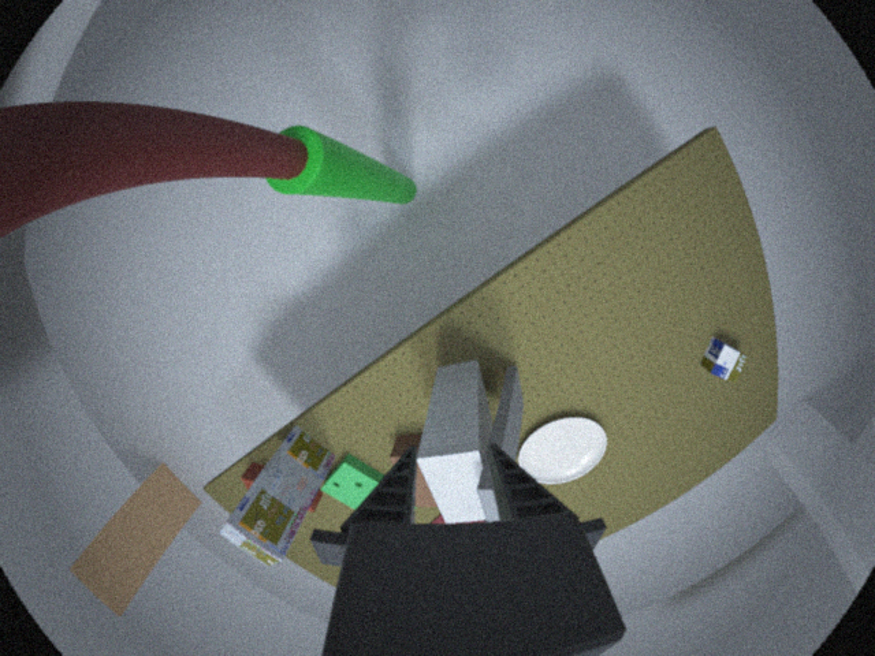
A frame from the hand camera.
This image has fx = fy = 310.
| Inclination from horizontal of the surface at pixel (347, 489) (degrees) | 0 |
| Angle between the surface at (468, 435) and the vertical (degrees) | 0 |
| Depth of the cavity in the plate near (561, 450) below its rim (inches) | 0.5 |
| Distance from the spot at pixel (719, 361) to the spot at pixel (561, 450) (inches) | 11.3 |
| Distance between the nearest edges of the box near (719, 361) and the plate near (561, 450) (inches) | 7.5 |
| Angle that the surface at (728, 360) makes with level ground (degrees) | 1 |
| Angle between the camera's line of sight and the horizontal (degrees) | 68 |
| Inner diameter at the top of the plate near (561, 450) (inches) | 5.3 |
